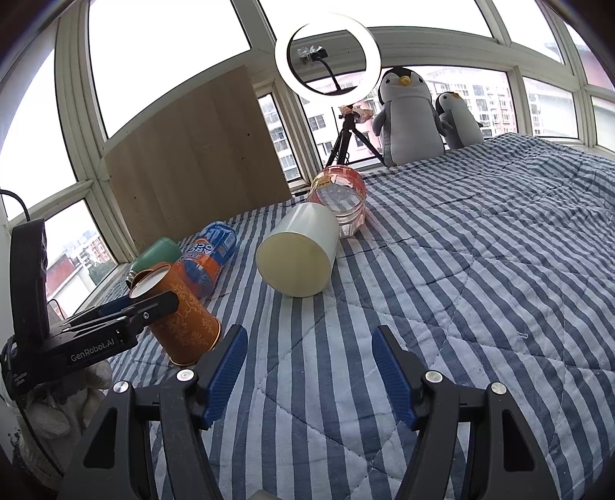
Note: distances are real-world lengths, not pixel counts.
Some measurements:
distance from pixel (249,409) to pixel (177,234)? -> 23.8 inches
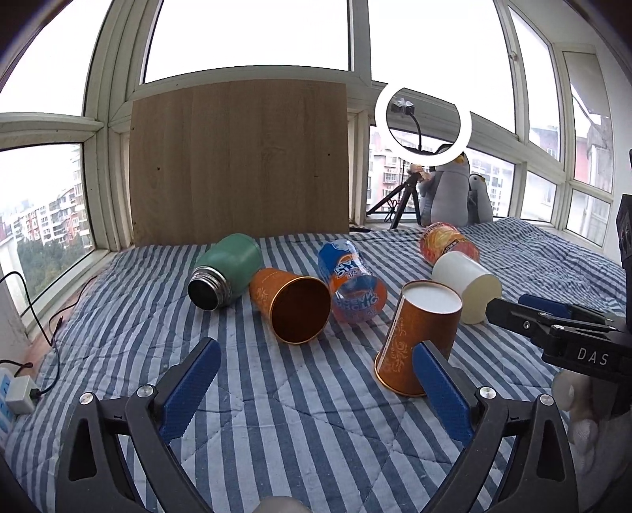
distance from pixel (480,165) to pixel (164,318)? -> 48.0 inches
